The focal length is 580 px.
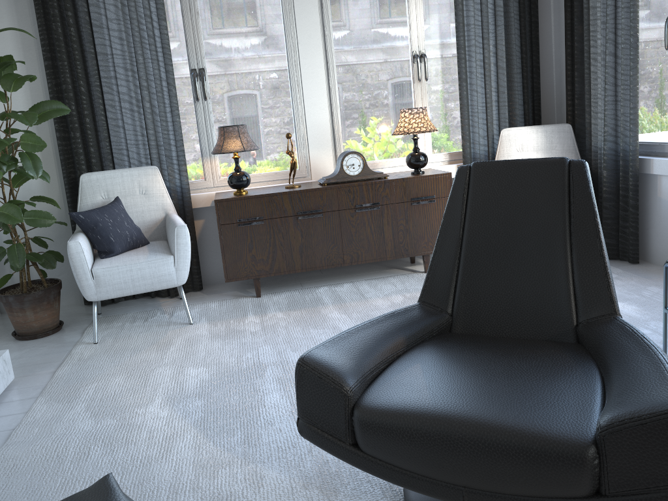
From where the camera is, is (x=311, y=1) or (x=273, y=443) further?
(x=311, y=1)

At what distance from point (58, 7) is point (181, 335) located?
1986 millimetres

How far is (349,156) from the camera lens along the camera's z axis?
3.41 m

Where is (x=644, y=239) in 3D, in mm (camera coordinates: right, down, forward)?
(1807, 69, 3367)

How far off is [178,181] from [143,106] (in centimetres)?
49

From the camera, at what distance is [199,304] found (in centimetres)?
337

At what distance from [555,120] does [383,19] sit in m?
1.39

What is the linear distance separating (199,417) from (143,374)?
0.55 meters

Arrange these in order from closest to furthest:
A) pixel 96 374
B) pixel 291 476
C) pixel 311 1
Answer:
pixel 291 476 → pixel 96 374 → pixel 311 1

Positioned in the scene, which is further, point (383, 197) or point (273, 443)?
point (383, 197)

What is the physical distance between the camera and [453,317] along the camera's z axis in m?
1.69

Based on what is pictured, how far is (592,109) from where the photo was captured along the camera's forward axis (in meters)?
3.54

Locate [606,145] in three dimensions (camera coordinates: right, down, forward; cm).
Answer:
(158, -48, 335)

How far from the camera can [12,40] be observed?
3357 millimetres

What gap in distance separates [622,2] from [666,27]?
299 mm

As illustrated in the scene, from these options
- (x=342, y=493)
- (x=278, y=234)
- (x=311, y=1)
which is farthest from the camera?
(x=311, y=1)

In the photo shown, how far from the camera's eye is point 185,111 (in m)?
3.61

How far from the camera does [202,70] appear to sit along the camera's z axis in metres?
3.56

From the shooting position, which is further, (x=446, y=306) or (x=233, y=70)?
(x=233, y=70)

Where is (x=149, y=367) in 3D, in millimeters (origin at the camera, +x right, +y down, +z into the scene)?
(-803, 612, 2520)

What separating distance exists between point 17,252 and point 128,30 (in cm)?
139

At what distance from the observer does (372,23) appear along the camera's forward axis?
12.2 ft

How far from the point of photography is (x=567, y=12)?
3607 mm
